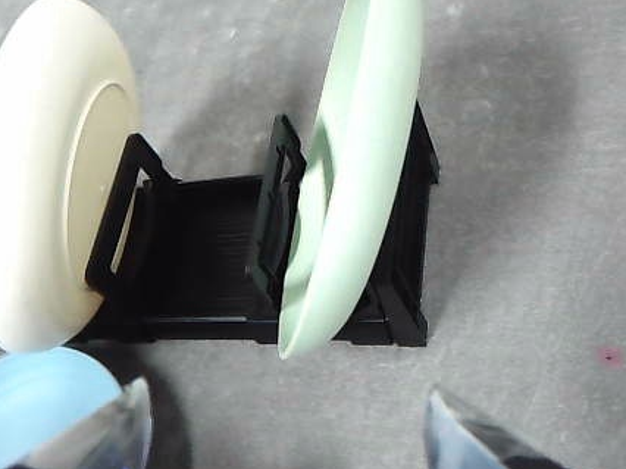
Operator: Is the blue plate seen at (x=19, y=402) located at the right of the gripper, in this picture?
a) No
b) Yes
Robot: a) No
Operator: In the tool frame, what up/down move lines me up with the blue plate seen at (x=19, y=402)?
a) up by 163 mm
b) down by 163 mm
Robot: b) down by 163 mm
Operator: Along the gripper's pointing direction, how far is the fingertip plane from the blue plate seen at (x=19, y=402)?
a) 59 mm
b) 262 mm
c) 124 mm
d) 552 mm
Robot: b) 262 mm
